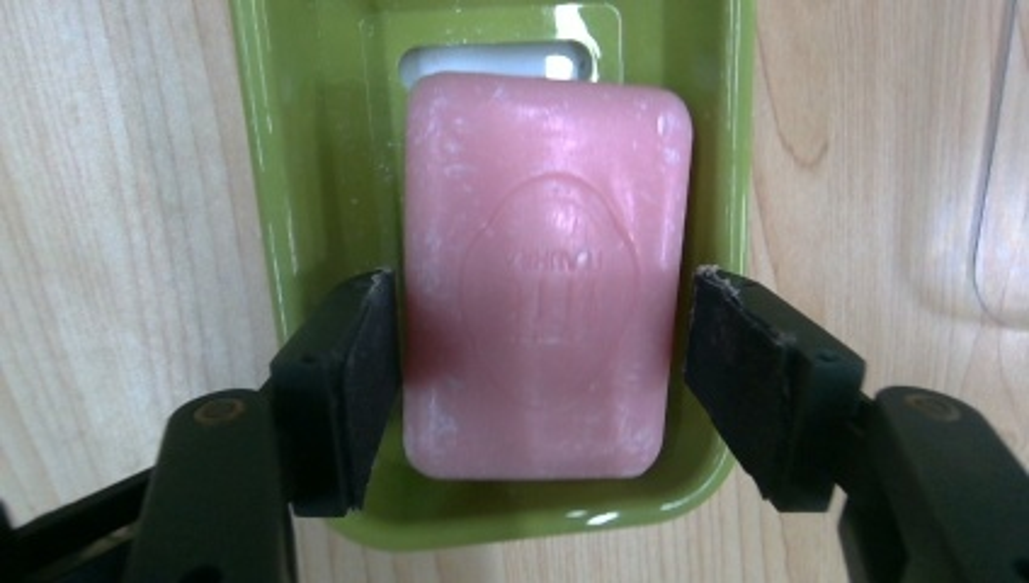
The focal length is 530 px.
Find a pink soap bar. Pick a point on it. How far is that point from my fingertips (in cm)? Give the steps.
Where the fingertips would meet: at (555, 321), depth ~ 11.2 cm
Pink soap bar: at (547, 161), depth ~ 7.5 cm
Ahead = object depth - fingertip depth = 7.5 - 11.2 = -3.7 cm
Right of the fingertips ~ -0.4 cm
Down from the fingertips ~ -2.5 cm
Straight-line distance = sqrt(ahead**2 + right**2 + down**2) = sqrt((-3.7)**2 + (-0.4)**2 + (-2.5)**2) = 4.5 cm
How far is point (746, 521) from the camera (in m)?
0.154
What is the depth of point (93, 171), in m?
0.122
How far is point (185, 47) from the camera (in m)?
0.119
